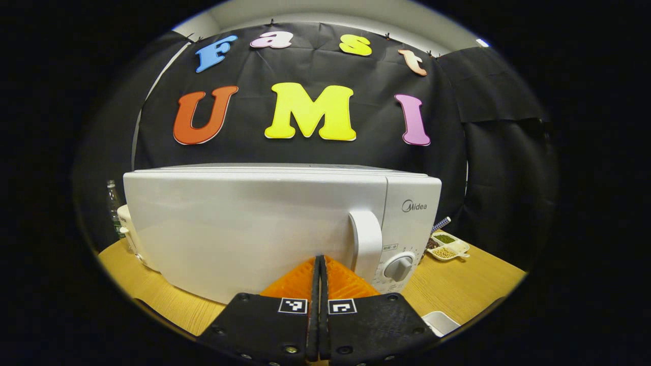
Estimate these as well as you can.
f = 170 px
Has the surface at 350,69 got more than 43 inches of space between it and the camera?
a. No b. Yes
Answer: a
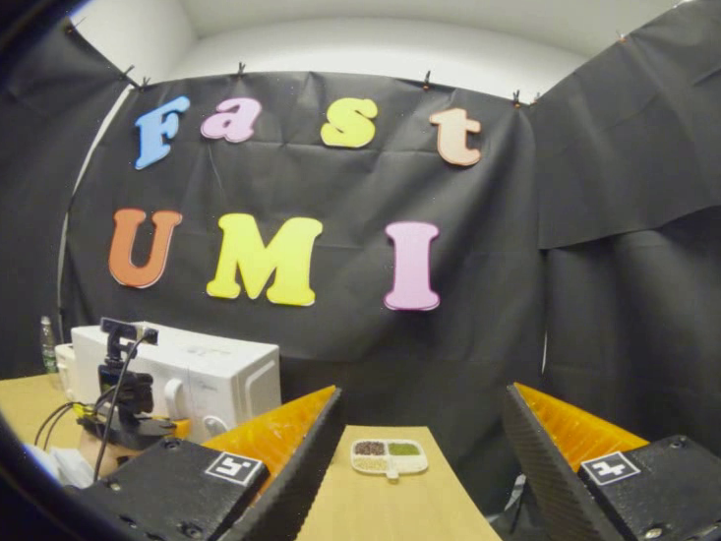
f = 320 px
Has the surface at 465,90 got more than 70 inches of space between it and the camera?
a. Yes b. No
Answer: b
